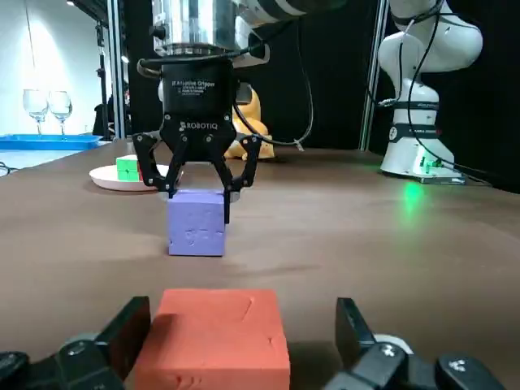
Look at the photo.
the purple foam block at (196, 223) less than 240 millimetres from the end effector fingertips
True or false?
true
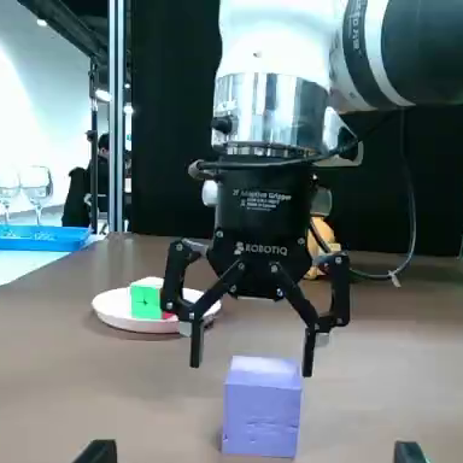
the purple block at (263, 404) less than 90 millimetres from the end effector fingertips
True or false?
false
